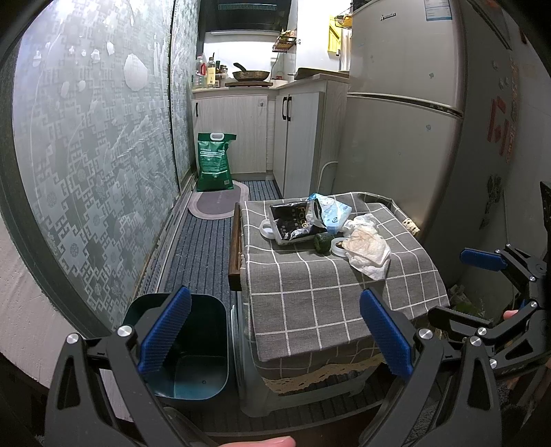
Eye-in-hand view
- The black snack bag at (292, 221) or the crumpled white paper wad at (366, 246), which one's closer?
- The crumpled white paper wad.
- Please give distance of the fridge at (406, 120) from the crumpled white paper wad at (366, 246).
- 0.282 metres.
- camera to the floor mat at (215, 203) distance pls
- 1.321 metres.
